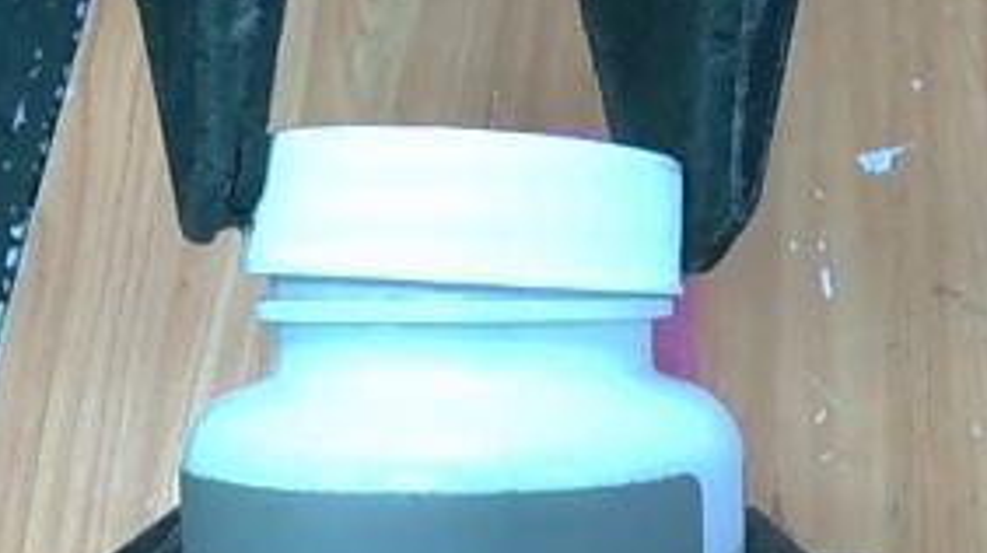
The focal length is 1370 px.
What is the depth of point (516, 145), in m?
0.105
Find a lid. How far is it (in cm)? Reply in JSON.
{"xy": [386, 204], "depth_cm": 10.4}
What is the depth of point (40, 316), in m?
0.348
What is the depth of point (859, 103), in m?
0.384
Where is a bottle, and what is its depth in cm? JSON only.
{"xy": [463, 526], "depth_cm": 9.9}
